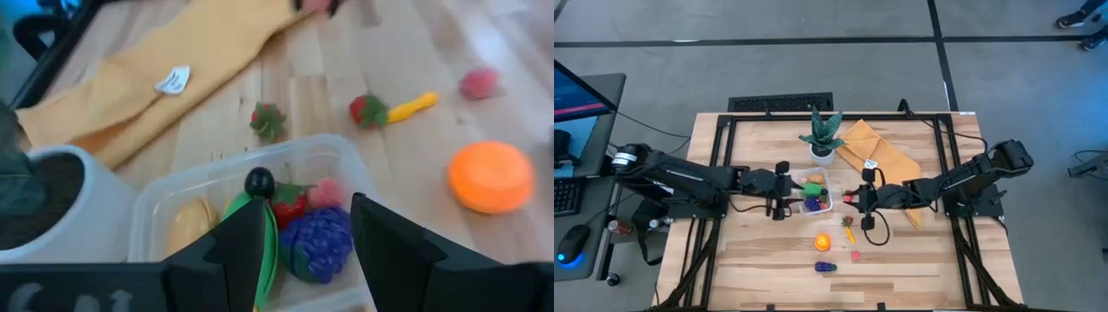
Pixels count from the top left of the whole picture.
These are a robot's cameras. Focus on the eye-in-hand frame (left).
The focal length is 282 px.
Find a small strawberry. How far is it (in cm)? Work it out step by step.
Location: (269, 120)
Edges: (263, 141), (271, 103)
Size in the image = sqrt((271 - 263)^2 + (141 - 103)^2) = 39 px
True size ≈ 4.1 cm
Distance from the camera = focal length * true size / size in the image = 282 * 4.1 / 39 = 29.6 cm
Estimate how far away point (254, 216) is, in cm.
8.7
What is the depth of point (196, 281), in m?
0.045
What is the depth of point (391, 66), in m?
0.330
